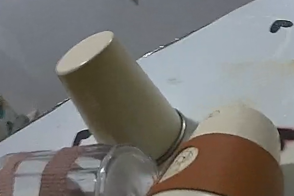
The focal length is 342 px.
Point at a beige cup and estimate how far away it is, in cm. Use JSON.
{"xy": [116, 96], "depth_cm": 25.2}
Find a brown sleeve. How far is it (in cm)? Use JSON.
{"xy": [217, 191], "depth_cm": 13.6}
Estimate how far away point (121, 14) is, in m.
0.984
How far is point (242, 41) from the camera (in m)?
0.366
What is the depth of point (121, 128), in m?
0.261
